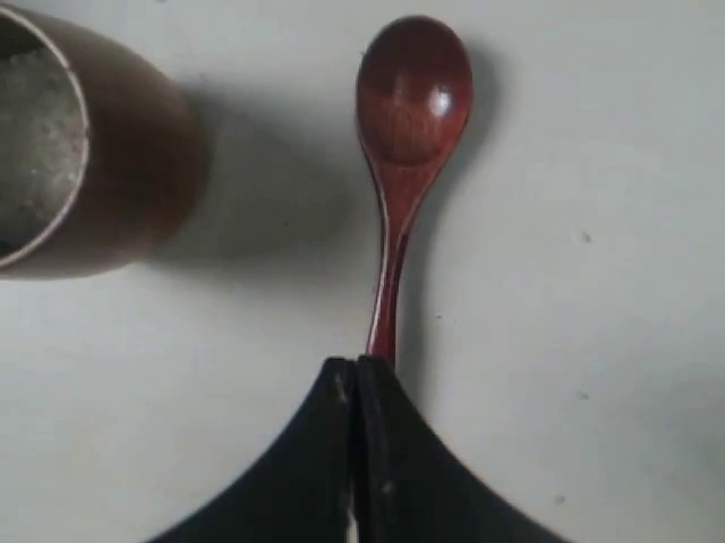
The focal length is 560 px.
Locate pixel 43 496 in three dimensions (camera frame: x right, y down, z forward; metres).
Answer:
(-0.120, 0.094, 0.213)

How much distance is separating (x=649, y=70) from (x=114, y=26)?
194 millimetres

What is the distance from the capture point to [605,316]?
19.8cm

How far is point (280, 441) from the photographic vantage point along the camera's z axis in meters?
0.083

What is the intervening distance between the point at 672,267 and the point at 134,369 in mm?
198

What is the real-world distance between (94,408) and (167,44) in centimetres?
13.9

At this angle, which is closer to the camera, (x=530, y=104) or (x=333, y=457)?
(x=333, y=457)

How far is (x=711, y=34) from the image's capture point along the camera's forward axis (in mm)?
195

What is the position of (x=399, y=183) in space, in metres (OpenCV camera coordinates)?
(0.013, -0.022, 0.190)

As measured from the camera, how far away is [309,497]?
0.223 ft

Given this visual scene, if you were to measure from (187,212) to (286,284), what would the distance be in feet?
0.142

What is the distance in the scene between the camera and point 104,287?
211 millimetres

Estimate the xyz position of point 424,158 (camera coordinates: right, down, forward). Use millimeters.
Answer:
(21, -30, 189)

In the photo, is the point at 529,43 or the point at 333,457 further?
the point at 529,43

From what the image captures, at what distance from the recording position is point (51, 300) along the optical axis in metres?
0.212

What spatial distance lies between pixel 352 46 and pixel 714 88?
5.00 inches

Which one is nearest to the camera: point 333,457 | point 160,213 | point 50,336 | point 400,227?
point 333,457

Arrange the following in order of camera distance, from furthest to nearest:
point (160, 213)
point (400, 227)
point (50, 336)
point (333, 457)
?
point (50, 336)
point (400, 227)
point (160, 213)
point (333, 457)

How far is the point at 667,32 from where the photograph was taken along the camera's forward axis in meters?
0.196

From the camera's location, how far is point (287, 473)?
74mm

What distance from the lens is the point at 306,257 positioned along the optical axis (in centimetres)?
20.5

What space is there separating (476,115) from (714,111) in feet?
0.266
